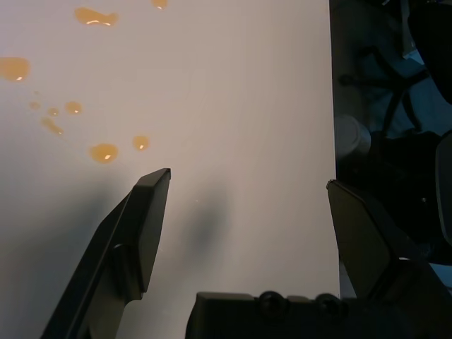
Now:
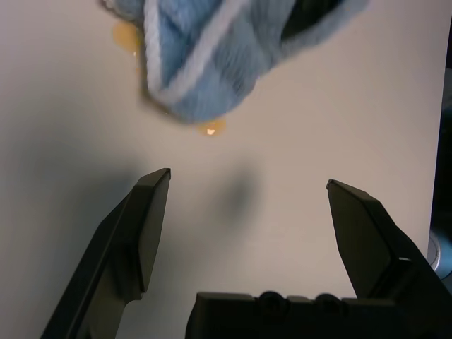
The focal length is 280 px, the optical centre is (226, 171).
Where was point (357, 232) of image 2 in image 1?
on the gripper
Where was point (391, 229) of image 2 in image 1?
on the gripper
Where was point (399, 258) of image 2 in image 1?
on the gripper
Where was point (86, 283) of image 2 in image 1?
on the gripper
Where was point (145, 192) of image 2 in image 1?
on the gripper
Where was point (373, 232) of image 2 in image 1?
on the gripper
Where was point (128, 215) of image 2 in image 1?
on the gripper
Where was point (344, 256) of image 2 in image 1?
on the gripper
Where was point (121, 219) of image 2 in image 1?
on the gripper
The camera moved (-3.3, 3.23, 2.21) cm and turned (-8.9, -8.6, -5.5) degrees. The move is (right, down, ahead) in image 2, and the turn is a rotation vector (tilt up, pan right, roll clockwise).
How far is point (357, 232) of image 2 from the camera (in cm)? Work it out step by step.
In image 1: it moves with the camera, so can't triangulate
Depth ≈ 9.8 cm
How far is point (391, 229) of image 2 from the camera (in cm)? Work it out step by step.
In image 1: it moves with the camera, so can't triangulate
Depth ≈ 8.6 cm
